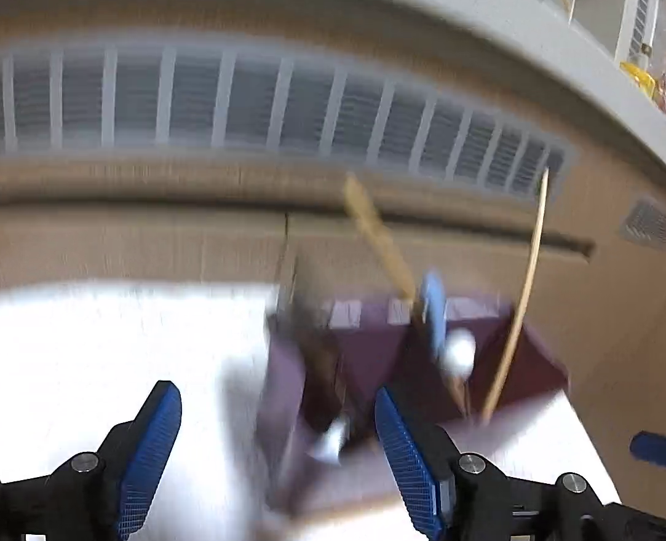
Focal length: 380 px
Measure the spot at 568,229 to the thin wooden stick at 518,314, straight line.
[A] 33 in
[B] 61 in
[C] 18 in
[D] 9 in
D
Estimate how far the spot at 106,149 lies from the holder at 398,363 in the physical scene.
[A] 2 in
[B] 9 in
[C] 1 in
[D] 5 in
B
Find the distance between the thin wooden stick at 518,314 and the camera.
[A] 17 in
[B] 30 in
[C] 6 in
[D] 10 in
D
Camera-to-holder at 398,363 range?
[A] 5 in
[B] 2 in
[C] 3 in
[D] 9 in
D
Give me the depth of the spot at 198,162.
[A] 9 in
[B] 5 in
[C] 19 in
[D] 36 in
A
